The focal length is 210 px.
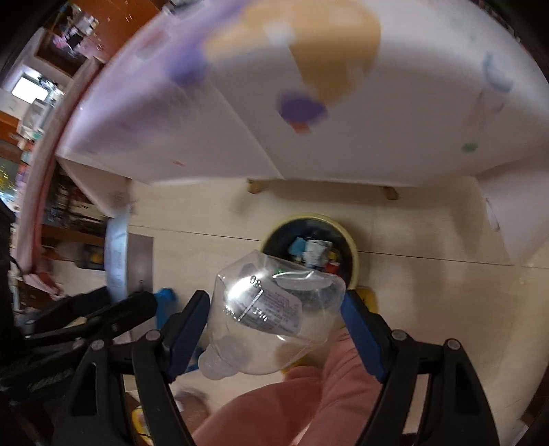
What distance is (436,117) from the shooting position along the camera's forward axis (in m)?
0.078

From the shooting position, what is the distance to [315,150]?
15.5 centimetres

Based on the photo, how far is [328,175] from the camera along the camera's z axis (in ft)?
0.652

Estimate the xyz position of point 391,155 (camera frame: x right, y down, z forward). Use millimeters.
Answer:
(89, -61, 135)

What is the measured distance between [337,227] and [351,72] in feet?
1.302

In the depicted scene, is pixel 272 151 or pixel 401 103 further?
pixel 272 151

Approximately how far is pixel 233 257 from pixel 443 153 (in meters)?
0.749

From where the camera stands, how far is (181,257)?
86.6 cm

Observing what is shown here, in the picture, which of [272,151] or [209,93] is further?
[272,151]

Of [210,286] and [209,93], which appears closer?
[209,93]

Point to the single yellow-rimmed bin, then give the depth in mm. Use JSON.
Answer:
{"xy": [353, 247], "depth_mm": 432}

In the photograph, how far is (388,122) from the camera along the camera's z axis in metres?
0.099

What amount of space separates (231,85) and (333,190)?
655 mm

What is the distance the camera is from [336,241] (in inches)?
22.92

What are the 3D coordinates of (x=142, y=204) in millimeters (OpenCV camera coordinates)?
(-757, -180, 1015)

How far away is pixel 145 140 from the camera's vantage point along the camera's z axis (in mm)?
160

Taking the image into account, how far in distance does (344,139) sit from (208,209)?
2.607ft

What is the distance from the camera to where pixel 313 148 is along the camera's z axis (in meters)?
0.153
